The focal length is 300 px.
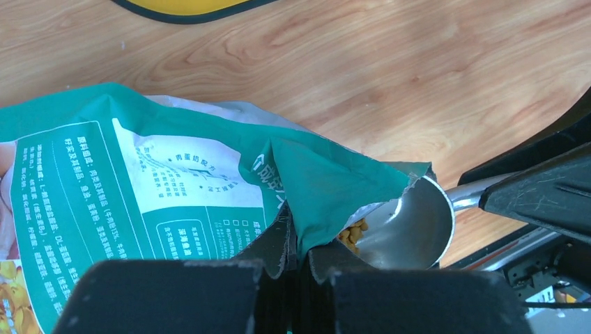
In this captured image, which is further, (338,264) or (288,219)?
(288,219)

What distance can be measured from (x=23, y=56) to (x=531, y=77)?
1.793 ft

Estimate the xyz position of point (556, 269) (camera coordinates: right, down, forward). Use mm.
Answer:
(387, 152, 451)

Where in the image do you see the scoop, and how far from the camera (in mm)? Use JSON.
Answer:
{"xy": [412, 221], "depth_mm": 184}

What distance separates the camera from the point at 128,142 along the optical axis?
0.176m

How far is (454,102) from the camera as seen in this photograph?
0.360 meters

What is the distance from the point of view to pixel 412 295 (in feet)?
0.106

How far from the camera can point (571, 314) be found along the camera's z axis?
1.613 feet

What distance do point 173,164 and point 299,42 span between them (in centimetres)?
20.1

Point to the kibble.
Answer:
(352, 233)

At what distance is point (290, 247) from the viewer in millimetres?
88

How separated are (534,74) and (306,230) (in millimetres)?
421

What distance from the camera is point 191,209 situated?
0.580 ft

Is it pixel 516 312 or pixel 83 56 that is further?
pixel 83 56

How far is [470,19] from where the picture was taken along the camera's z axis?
33.8 cm

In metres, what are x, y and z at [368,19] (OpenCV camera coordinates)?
(0.071, -0.160, 0.317)

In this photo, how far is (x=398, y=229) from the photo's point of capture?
0.185 meters

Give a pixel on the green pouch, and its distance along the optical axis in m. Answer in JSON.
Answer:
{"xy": [173, 181], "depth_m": 0.177}

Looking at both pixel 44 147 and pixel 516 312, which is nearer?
pixel 516 312

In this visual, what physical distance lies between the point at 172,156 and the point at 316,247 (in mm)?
117
